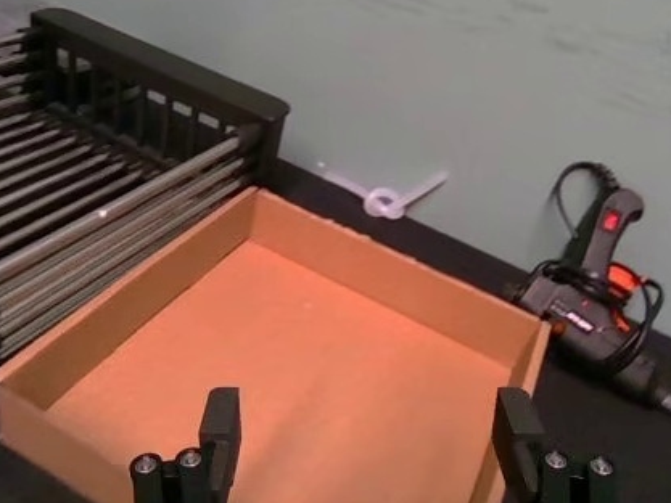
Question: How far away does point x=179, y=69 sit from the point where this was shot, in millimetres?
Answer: Point x=179, y=69 sits about 422mm away.

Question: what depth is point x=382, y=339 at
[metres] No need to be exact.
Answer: It's roughly 0.38m from the lens.

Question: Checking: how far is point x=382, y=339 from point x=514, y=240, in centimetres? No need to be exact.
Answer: The distance is about 14cm.

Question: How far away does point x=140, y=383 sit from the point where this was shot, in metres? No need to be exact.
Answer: That's 0.32m.

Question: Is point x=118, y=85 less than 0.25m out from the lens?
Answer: No.

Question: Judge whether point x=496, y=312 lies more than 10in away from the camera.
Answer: Yes.

